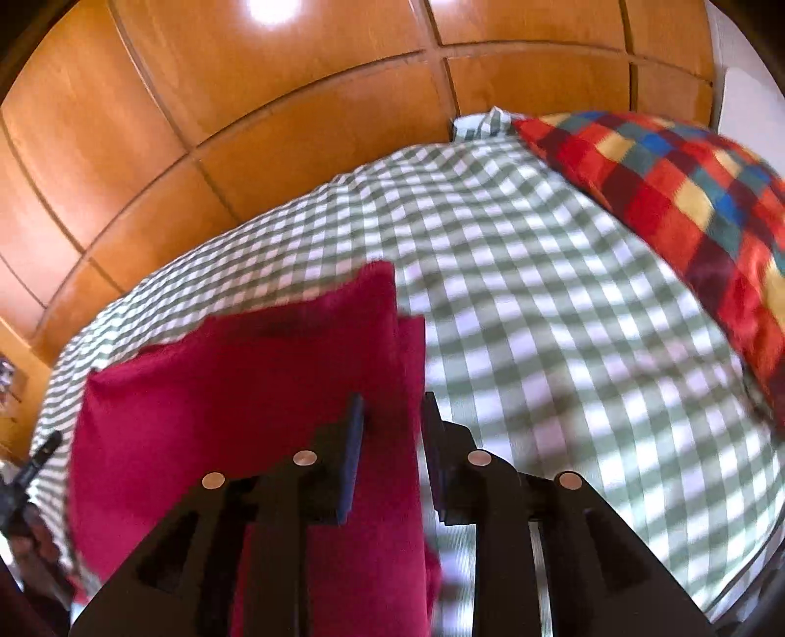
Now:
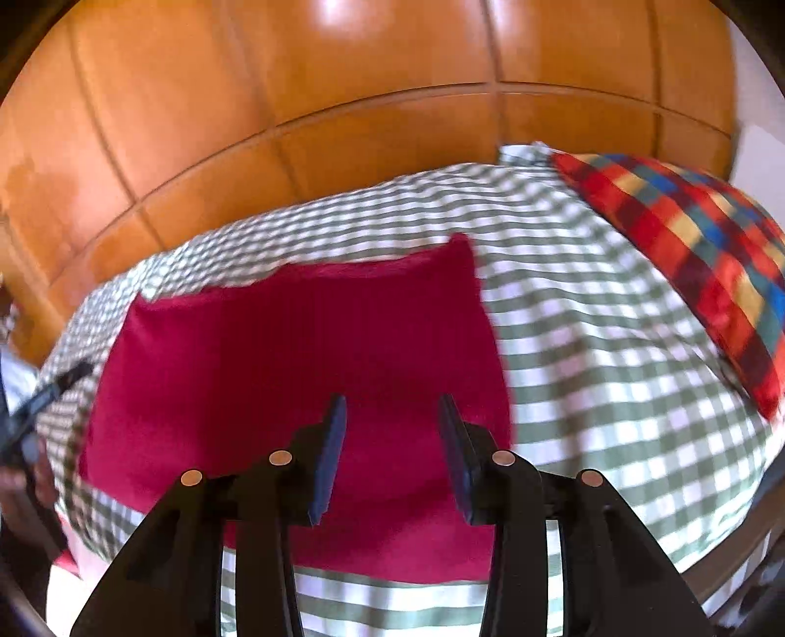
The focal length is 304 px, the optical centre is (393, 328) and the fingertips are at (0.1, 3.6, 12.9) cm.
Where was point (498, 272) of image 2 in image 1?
[449, 297]
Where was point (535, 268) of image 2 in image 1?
[500, 283]
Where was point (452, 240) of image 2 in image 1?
[373, 269]
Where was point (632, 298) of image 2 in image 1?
[633, 306]
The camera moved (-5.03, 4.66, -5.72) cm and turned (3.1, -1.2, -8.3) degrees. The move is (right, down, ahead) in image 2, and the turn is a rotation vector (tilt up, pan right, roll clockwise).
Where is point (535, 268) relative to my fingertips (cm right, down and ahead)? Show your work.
Match in image 1: (500, 283)
Lens distortion: too large to triangulate
Depth: about 26.0 cm
Right of the camera: about 13.3 cm
Down from the camera: about -5.6 cm
Offset = (right, down, depth) - fingertips = (13.3, -5.6, 26.0) - (0.1, 3.6, 12.9) = (13.2, -9.2, 13.1) cm
Between the fingers? no
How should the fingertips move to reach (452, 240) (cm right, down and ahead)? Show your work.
Match in image 1: (373, 269)
Lens distortion: small
Corrected for the turn = (373, 269) rotated by (-3.1, 1.2, 8.3) degrees = (387, 284)
Shift in x = 387 - 452 = -65 px
Pixels from centre = 387 - 393 = -6 px
Depth = (focal length * move right - pixels from centre * move ahead) / shift = (304 * (-5.03) - (-6) * (-5.72)) / (-65) = (-1529.12 - 34.32) / (-65) = -1563.44 / (-65) = 24.1 cm
Right of the camera: about 4.8 cm
Down from the camera: about -7.3 cm
Offset = (right, down, depth) - fingertips = (4.8, -7.3, 24.1) - (0.1, 3.6, 12.9) = (4.7, -10.9, 11.2) cm
Between the fingers? no
